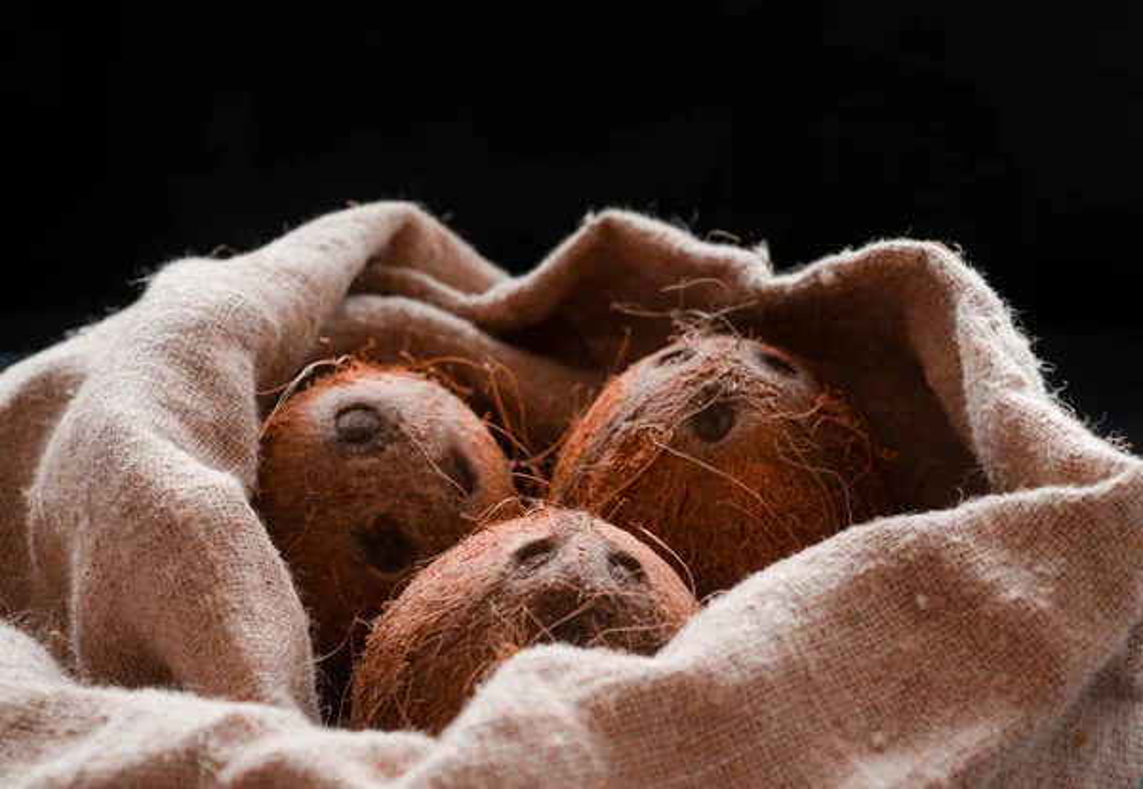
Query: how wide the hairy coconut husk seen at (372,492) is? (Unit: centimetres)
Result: Roughly 11.6 centimetres.
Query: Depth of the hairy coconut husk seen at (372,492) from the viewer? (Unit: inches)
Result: Roughly 33.8 inches.
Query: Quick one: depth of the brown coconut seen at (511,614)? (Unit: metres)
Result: Roughly 0.747 metres.
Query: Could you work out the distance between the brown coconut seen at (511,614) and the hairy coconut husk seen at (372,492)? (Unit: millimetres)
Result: Roughly 126 millimetres.
